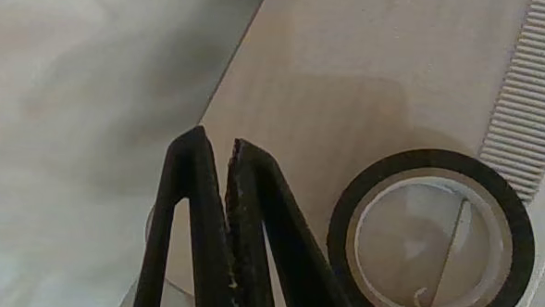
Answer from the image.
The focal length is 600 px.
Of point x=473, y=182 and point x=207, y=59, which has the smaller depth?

Point x=473, y=182

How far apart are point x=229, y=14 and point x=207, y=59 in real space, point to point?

0.021 meters

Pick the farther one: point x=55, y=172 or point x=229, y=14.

Point x=229, y=14

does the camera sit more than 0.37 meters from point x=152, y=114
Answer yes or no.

No

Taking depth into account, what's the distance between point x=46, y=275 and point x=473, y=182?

0.167 meters

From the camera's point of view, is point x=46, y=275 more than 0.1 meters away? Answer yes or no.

Yes

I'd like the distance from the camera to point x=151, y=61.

0.223 meters

